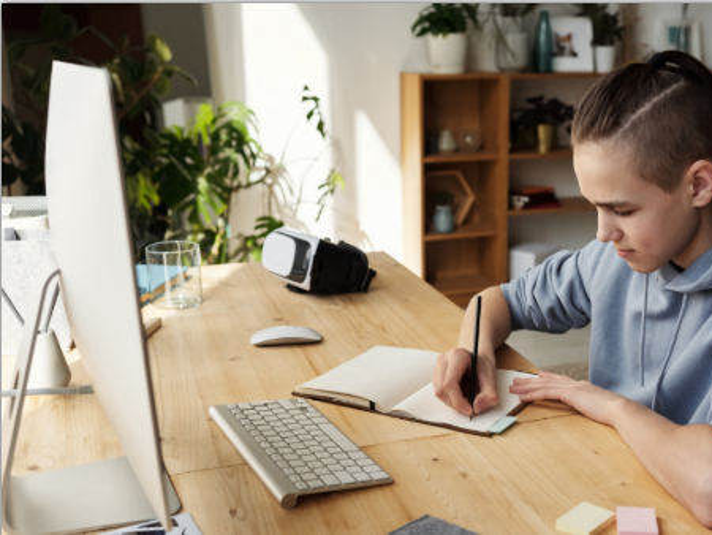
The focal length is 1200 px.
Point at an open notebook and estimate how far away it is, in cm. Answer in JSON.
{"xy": [405, 390], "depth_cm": 161.2}
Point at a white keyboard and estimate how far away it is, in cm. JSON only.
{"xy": [296, 448], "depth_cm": 143.9}
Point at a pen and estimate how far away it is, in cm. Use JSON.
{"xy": [475, 363], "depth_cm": 156.0}
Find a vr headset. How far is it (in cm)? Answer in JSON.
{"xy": [315, 263], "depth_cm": 208.0}
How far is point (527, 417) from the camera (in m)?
1.538
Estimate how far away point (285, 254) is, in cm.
210.8
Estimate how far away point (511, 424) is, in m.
1.515
